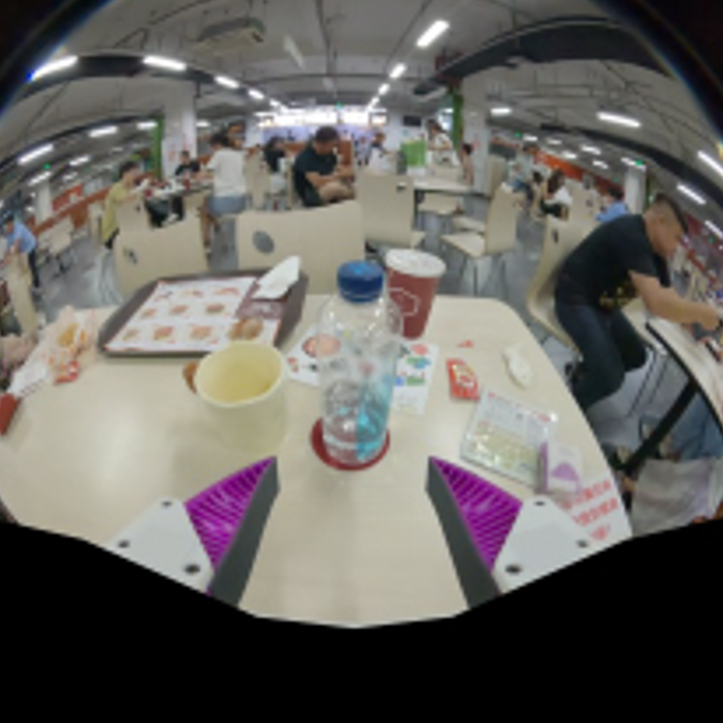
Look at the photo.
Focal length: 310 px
<question>From the blue cap @ (363,286), how far is the spot at (408,584) (cm)? If something is missing from the image, reply 'none'.</question>
<answer>Going straight from the blue cap @ (363,286) to the spot at (408,584) covers 26.0 cm.</answer>
<question>Check whether the camera can see a yellow cup. (yes/no)</question>
<answer>yes</answer>
<question>Locate the tray and estimate the distance from the camera (cm). If something is missing from the image, reply 'none'.</question>
<answer>(180,314), 53.8 cm</answer>
